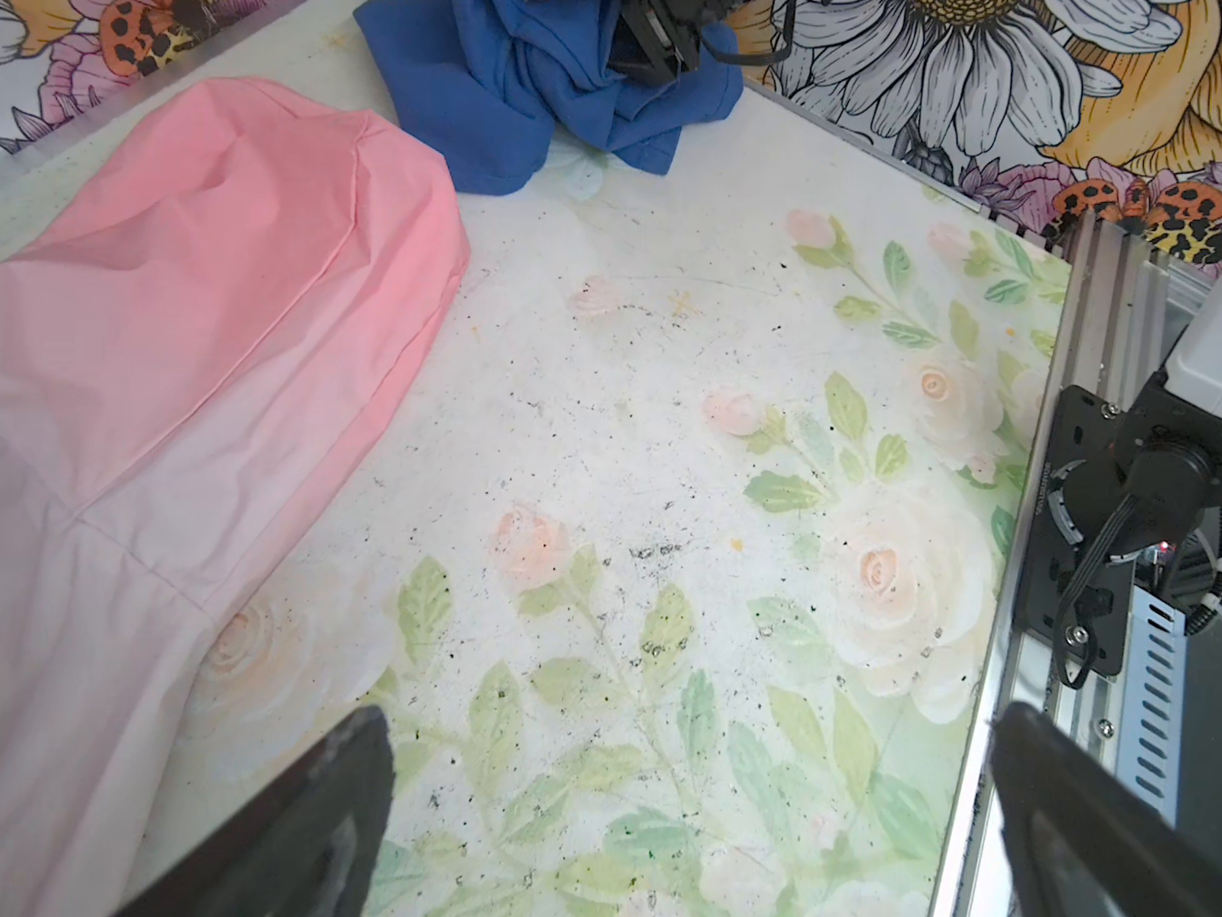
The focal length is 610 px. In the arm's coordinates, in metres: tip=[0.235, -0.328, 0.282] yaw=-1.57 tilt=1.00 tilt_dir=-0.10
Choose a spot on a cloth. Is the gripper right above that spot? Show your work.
Cloth: pixel (114, 408)
Where the gripper would land: (613, 773)
Offset right in the image ≈ -0.268 m
Offset up in the image ≈ 0.153 m
Image right, in the arm's axes = (cos(yaw), sin(yaw)) = (cos(-1.57), sin(-1.57)) = (0.001, -1.000)
Image up, in the arm's axes = (-sin(yaw), cos(yaw)) = (1.000, 0.001)
Move = offset right × image right + offset up × image up = -0.268 × (0.001, -1.000) + 0.153 × (1.000, 0.001) = (0.153, 0.268) m
Target = tip + move = (0.235, -0.328) + (0.153, 0.268) = (0.388, -0.060) m
Distance to move = √(0.153² + 0.268²) = 0.309 m
Lined up (within 0.02 m)? 0.309 ≥ 0.02, so no
